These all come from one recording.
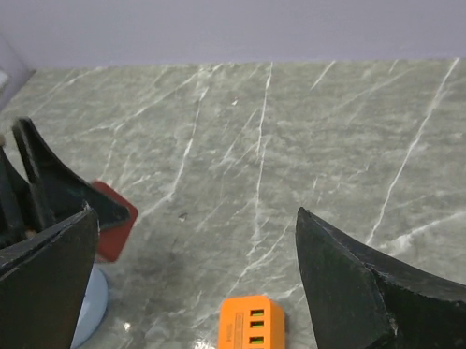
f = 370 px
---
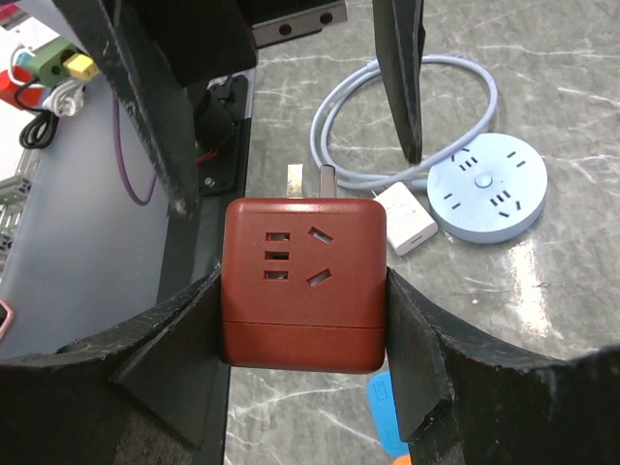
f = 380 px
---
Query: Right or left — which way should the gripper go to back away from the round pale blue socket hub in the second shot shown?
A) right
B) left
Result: B
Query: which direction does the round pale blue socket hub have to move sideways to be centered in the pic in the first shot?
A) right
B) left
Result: A
